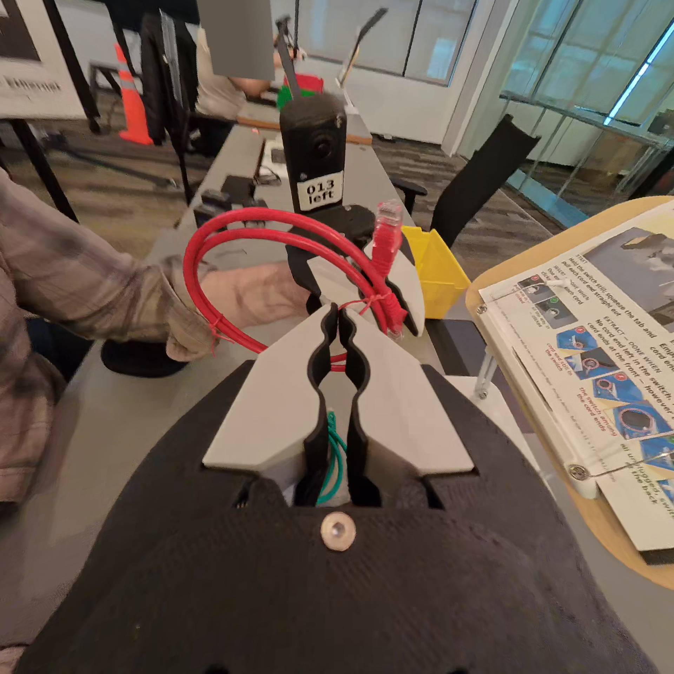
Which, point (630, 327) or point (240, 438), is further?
point (630, 327)

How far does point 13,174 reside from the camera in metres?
2.060

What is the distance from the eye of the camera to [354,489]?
0.349 meters

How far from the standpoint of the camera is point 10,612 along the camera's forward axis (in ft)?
0.802

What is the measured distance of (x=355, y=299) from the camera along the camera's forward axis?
0.185 metres

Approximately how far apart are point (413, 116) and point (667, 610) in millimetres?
5557

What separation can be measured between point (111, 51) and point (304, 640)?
5603 millimetres

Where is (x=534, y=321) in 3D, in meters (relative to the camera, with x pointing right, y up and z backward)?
(0.223, 0.018, -0.320)

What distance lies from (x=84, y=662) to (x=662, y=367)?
37.2cm

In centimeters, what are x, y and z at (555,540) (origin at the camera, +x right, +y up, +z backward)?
(4.0, -3.8, -5.2)

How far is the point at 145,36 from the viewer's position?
156.3cm

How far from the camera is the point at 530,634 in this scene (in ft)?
0.129

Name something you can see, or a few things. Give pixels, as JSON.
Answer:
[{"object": "twist tie", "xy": [375, 298]}]

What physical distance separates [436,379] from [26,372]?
453mm

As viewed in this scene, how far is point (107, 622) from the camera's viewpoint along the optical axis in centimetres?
4.0

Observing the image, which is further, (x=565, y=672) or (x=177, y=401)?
(x=177, y=401)

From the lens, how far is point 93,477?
31.9 centimetres

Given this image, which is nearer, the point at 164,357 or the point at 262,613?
the point at 262,613
